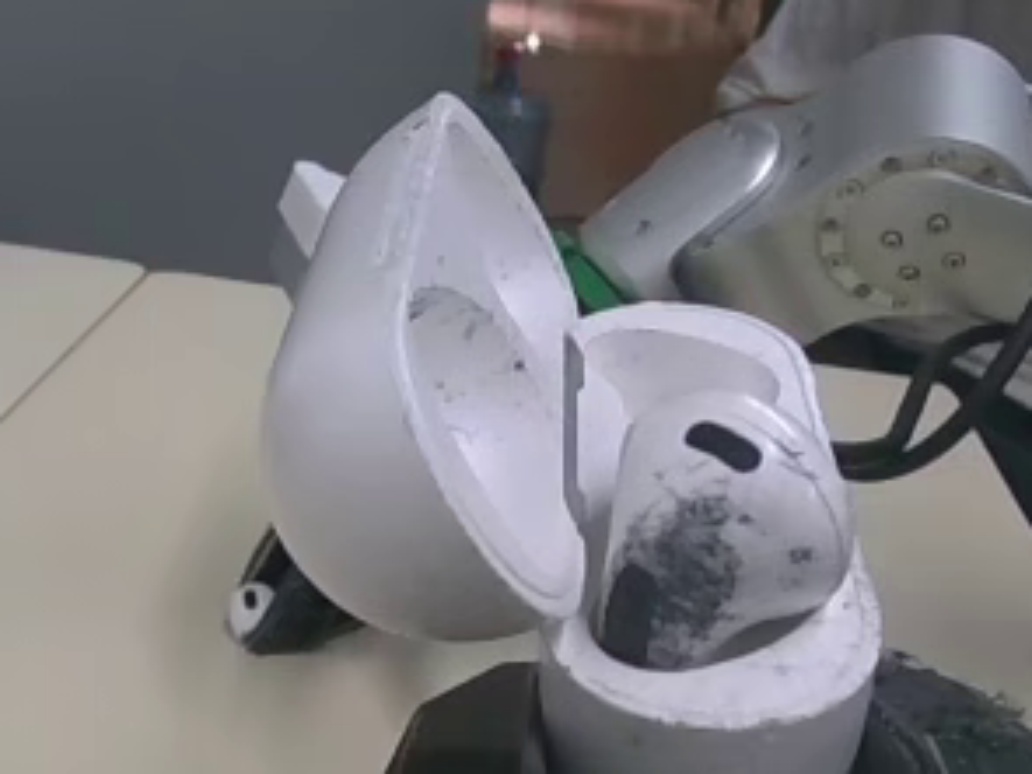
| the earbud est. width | 14 millimeters. |
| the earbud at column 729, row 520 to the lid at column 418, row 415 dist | 18 millimeters. |
